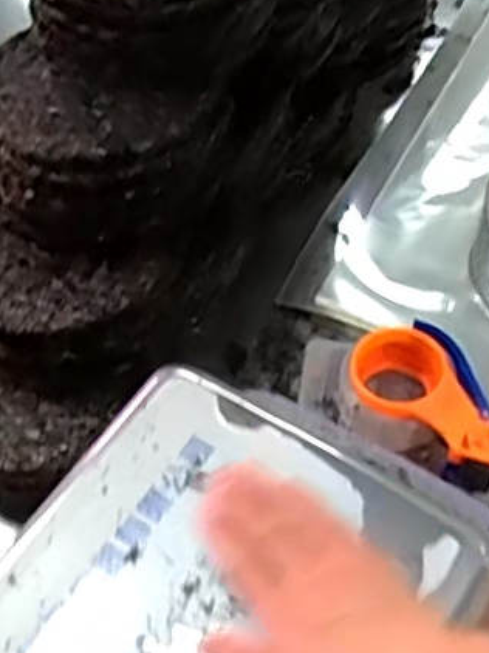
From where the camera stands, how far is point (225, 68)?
0.79 metres

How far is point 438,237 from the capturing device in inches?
37.53

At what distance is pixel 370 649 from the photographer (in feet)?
1.33

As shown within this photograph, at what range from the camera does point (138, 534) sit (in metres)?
0.49

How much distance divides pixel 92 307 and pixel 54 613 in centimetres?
31.2

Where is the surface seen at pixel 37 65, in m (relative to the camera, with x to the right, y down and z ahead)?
(-0.172, -0.211, 0.799)

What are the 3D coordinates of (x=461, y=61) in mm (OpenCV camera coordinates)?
(272, -321, 1165)

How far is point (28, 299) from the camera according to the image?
0.74 m

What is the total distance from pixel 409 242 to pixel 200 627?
1.911ft

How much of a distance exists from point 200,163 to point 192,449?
31.9cm

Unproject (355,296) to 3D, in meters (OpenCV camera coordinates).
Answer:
(0.111, -0.027, 0.896)

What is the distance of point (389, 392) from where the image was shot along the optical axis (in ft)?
2.63

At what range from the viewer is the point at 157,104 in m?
0.75

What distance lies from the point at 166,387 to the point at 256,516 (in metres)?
0.11

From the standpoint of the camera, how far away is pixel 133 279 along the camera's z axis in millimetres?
733

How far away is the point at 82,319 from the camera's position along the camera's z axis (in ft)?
2.36
